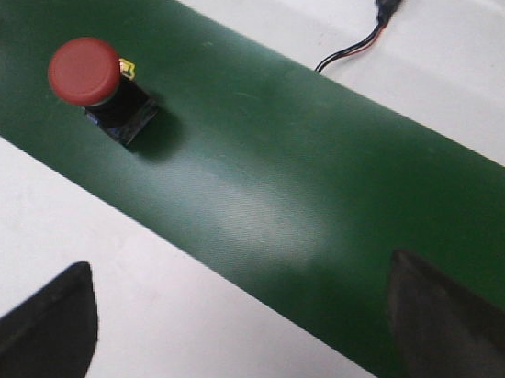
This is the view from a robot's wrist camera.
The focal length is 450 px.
**How far should the jaws open to grab the red button?**
approximately 34 mm

**please estimate depth for the red button**
approximately 216 mm

